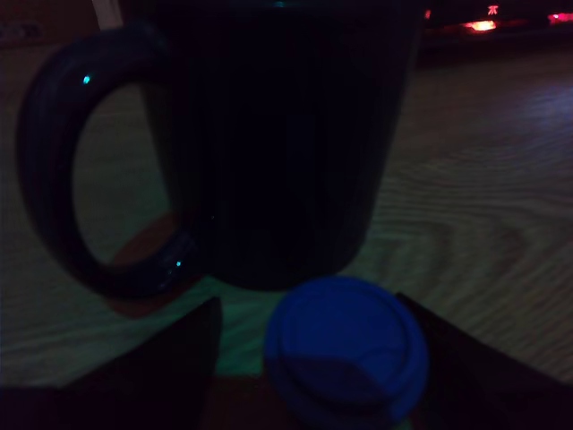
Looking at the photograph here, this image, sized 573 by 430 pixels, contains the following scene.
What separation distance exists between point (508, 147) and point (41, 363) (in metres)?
0.223

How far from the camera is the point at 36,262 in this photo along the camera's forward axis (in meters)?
0.150

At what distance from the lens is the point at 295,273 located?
0.454 ft

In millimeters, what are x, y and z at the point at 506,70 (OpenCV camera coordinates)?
(145, -99, 271)

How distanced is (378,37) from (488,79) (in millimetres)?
213

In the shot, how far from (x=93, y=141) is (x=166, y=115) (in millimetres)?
119

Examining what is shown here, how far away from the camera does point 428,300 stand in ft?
0.472

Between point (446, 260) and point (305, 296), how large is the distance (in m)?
0.084

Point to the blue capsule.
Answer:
(346,350)

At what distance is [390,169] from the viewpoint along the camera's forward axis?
19.5 cm

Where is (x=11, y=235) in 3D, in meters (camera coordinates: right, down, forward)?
(-0.109, 0.006, 0.159)

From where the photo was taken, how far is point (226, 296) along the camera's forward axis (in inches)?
5.61

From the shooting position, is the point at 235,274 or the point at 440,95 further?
the point at 440,95

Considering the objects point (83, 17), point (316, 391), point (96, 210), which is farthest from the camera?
point (83, 17)

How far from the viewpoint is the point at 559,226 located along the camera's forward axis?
0.172 metres

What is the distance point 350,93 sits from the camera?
9.4cm

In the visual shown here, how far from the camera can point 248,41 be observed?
0.264ft

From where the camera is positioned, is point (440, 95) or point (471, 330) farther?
point (440, 95)
